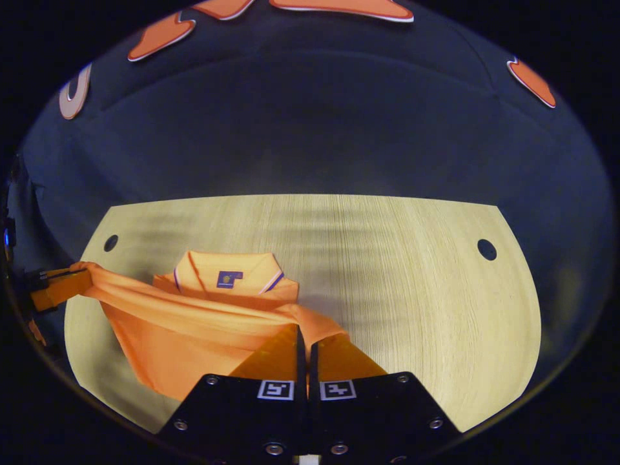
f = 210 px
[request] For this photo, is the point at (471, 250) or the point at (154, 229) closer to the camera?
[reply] point at (471, 250)
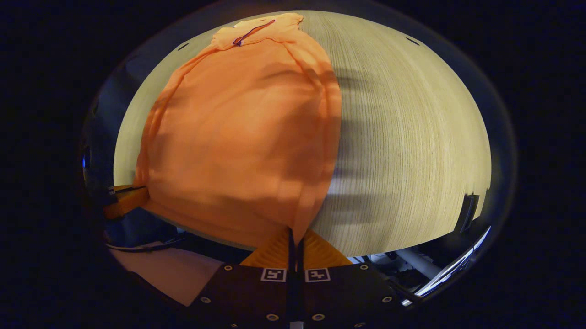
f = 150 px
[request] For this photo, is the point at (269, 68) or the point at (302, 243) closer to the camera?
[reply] point at (302, 243)
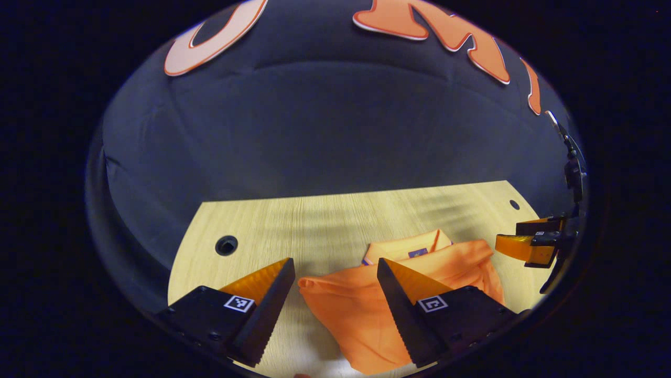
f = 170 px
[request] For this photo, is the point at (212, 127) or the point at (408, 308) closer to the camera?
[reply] point at (408, 308)
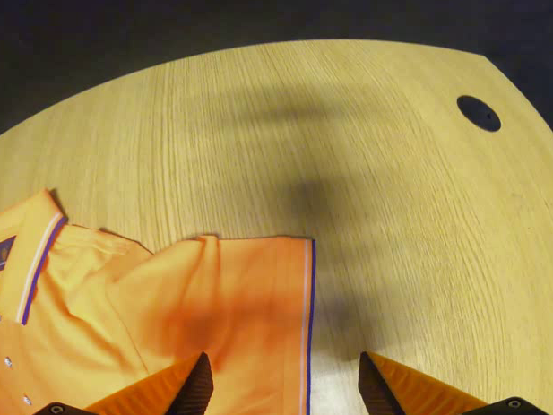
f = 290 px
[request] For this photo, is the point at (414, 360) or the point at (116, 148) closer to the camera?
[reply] point at (414, 360)
